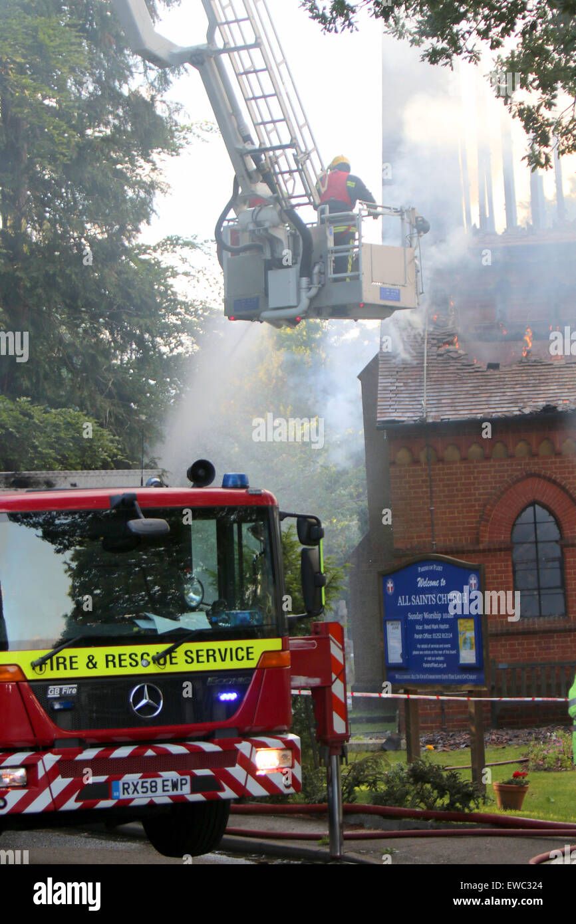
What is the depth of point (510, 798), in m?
9.71
